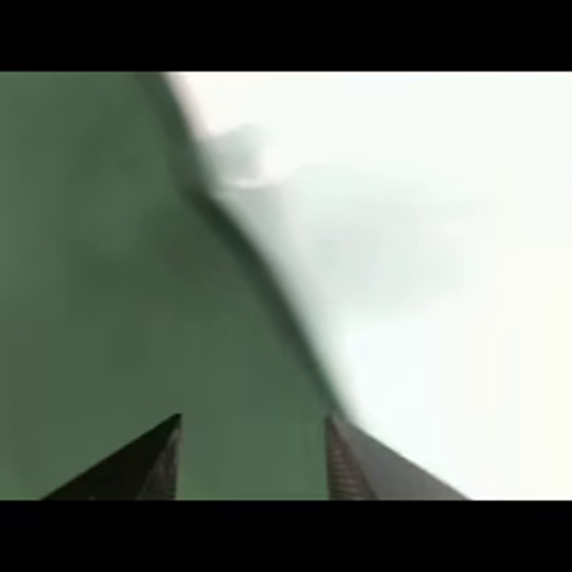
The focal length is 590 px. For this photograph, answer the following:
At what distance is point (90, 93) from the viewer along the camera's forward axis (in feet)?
0.761

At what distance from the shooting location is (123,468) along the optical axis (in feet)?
0.482

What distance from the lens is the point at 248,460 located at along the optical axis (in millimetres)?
254

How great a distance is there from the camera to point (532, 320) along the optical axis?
180 millimetres

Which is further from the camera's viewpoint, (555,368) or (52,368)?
(52,368)

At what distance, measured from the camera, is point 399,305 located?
0.197m

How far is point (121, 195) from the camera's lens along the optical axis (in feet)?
0.791

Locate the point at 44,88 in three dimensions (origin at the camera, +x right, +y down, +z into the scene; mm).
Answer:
(-84, -95, 241)

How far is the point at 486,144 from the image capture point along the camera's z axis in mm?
169

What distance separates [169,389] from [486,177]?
156mm

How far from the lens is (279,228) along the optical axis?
0.209 m

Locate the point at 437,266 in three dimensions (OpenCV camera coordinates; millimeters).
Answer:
(60, -16, 187)

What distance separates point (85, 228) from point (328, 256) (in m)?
0.113

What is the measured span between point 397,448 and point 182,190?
5.02 inches

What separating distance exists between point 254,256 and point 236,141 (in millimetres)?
42

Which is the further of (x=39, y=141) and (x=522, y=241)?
(x=39, y=141)

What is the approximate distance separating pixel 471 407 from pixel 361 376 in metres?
0.038

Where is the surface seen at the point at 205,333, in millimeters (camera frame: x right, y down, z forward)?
(-18, 6, 243)

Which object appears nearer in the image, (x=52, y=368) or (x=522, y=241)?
(x=522, y=241)

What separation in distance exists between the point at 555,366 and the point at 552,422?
0.020 m

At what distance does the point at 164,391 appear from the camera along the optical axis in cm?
26.3
